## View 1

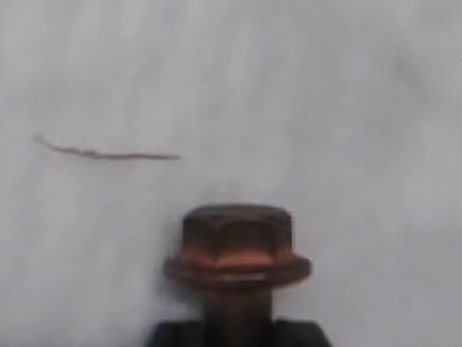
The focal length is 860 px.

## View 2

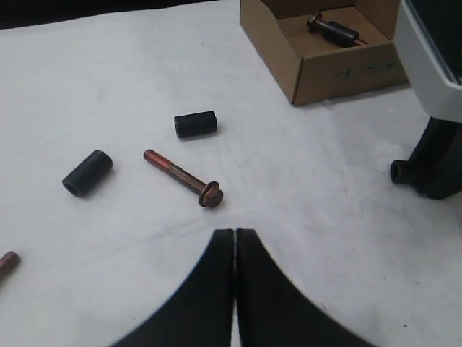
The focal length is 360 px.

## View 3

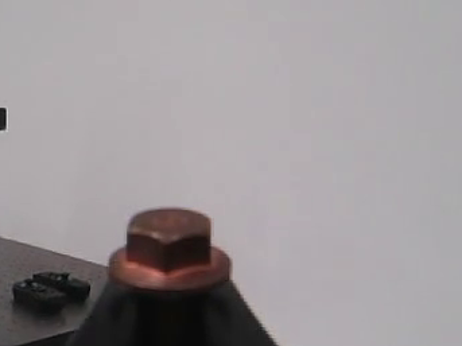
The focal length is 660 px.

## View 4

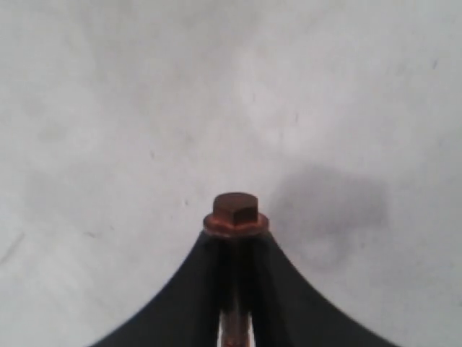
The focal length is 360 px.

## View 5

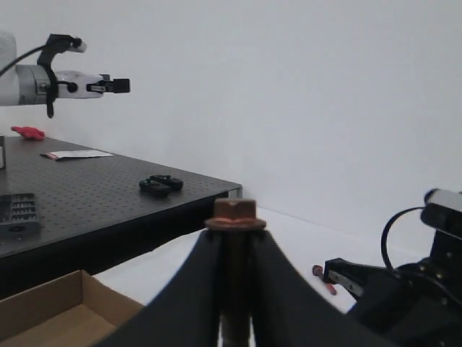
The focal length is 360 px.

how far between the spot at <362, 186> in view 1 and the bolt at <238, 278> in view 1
0.029 metres
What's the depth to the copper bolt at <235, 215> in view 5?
0.113 metres
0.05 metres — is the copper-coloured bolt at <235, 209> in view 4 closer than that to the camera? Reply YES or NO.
NO
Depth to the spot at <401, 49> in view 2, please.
0.166 metres
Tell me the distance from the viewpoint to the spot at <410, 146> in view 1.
0.135 metres
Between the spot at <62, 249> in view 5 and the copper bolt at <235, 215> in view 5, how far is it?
0.568 metres
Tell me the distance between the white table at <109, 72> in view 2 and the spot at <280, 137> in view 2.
0.172 metres
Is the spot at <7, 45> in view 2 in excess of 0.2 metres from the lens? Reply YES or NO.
YES
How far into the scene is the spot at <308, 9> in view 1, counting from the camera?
0.127 metres
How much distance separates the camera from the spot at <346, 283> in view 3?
0.898 metres
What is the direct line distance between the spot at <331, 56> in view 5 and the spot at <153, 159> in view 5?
0.673 metres
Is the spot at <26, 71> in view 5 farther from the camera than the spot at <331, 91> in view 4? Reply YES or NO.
YES
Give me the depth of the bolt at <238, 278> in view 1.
0.112 metres
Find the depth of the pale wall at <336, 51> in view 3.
0.882 metres
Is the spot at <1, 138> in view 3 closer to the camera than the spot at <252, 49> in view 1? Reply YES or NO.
NO
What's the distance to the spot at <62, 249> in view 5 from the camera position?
0.590 metres
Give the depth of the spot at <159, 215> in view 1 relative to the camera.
0.115 metres
